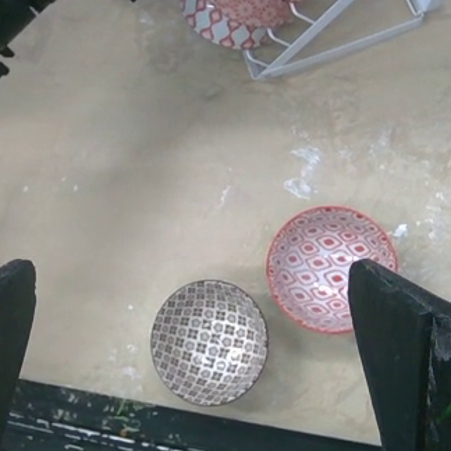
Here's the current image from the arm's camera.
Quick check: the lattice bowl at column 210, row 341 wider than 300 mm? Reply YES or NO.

NO.

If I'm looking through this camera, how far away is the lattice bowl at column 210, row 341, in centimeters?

53.2 cm.

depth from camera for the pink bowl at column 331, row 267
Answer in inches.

20.8 in.

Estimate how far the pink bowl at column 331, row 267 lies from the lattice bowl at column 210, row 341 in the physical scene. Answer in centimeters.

13.7 cm.

